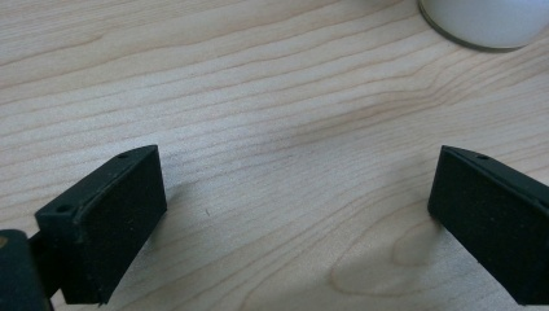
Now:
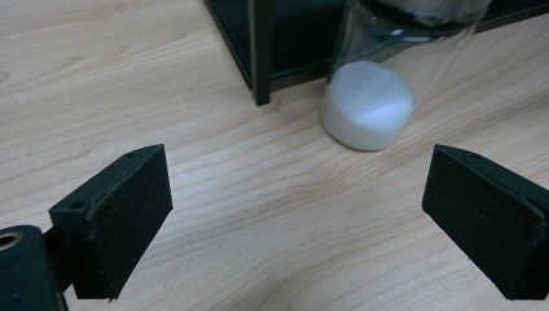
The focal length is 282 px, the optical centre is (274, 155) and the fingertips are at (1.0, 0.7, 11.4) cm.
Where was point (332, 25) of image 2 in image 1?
out of view
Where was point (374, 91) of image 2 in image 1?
out of view
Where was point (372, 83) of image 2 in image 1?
out of view
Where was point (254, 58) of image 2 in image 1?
out of view
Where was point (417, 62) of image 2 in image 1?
out of view
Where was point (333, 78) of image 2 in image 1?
out of view
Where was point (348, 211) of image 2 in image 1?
[471, 129]
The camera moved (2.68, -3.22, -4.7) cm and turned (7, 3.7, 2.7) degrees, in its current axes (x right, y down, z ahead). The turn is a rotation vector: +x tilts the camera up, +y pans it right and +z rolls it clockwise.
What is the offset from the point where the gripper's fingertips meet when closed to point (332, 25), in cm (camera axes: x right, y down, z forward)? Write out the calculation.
Same point in image 1: out of view, so can't triangulate
Estimated depth ≈ 23.0 cm
Right of the camera = (x − centre x) × depth ÷ focal length = (332 − 274) × 23.0 ÷ 282 = 4.7 cm
Down from the camera = (y − centre y) × depth ÷ focal length = (25 − 155) × 23.0 ÷ 282 = -10.6 cm
Offset = (right, down, depth) − fingertips = (4.7, -10.6, 23.0) − (1.0, 0.7, 11.4) = (3.7, -11.3, 11.6) cm
Would the fingertips close on that exact spot? no
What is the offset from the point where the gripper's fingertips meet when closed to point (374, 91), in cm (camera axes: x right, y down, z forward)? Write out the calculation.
Same point in image 1: out of view, so can't triangulate
Estimated depth ≈ 14.1 cm
Right of the camera = (x − centre x) × depth ÷ focal length = (374 − 274) × 14.1 ÷ 282 = 5.0 cm
Down from the camera = (y − centre y) × depth ÷ focal length = (91 − 155) × 14.1 ÷ 282 = -3.2 cm
Offset = (right, down, depth) − fingertips = (5.0, -3.2, 14.1) − (1.0, 0.7, 11.4) = (4.0, -3.9, 2.7) cm
Would the fingertips close on that exact spot? no
